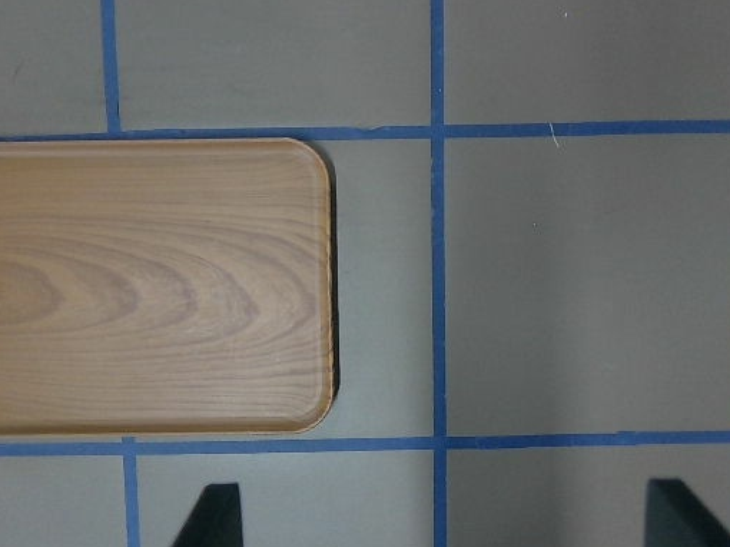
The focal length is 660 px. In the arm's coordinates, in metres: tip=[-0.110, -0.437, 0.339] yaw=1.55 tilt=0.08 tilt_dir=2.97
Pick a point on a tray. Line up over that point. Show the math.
Tray: at (128, 287)
Spot straight below the gripper: (402, 318)
Offset right in the image ≈ -0.209 m
Offset up in the image ≈ 0.029 m
Image right, in the arm's axes = (cos(yaw), sin(yaw)) = (cos(1.55), sin(1.55)) = (0.021, 1.000)
Image up, in the arm's axes = (-sin(yaw), cos(yaw)) = (-1.000, 0.021)
Move = offset right × image right + offset up × image up = -0.209 × (0.021, 1.000) + 0.029 × (-1.000, 0.021) = (-0.033, -0.208) m
Goal = tip + move = (-0.110, -0.437) + (-0.033, -0.208) = (-0.143, -0.645) m
Distance to move = √((-0.033)² + (-0.208)²) = 0.211 m
Lined up to begin with (within 0.02 m)? 0.211 ≥ 0.02, so no
